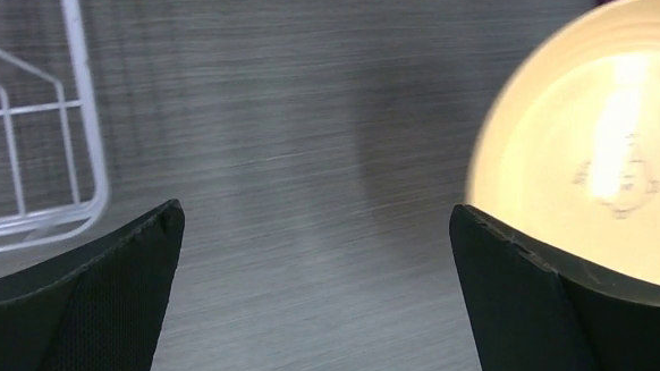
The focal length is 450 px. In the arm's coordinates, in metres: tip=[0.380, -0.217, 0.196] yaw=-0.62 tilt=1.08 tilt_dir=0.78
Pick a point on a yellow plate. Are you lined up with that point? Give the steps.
Yellow plate: at (583, 159)
Going straight down, the gripper lands at: (246, 226)
Gap right in the image ≈ 0.164 m
Gap up in the image ≈ 0.035 m
Image right, in the arm's axes = (cos(yaw), sin(yaw)) = (cos(-0.62), sin(-0.62)) = (0.814, -0.581)
Image up, in the arm's axes = (-sin(yaw), cos(yaw)) = (0.581, 0.814)
Move = gap right · image right + gap up · image up = 0.164 · (0.814, -0.581) + 0.035 · (0.581, 0.814) = (0.154, -0.067) m
Target = tip + move = (0.380, -0.217) + (0.154, -0.067) = (0.534, -0.284) m
Distance to move = √(0.154² + (-0.067)²) = 0.168 m
Lined up (within 0.02 m)? 0.168 ≥ 0.02, so no
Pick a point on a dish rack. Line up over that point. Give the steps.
Dish rack: at (36, 162)
Going straight down, the gripper lands at: (246, 226)
Gap right in the image ≈ -0.133 m
Gap up in the image ≈ 0.038 m
Image right, in the arm's axes = (cos(yaw), sin(yaw)) = (cos(-0.62), sin(-0.62)) = (0.814, -0.581)
Image up, in the arm's axes = (-sin(yaw), cos(yaw)) = (0.581, 0.814)
Move = gap right · image right + gap up · image up = -0.133 · (0.814, -0.581) + 0.038 · (0.581, 0.814) = (-0.086, 0.108) m
Target = tip + move = (0.380, -0.217) + (-0.086, 0.108) = (0.294, -0.109) m
Distance to move = √((-0.086)² + 0.108²) = 0.138 m
Lined up already (within 0.02 m)? 0.138 ≥ 0.02, so no
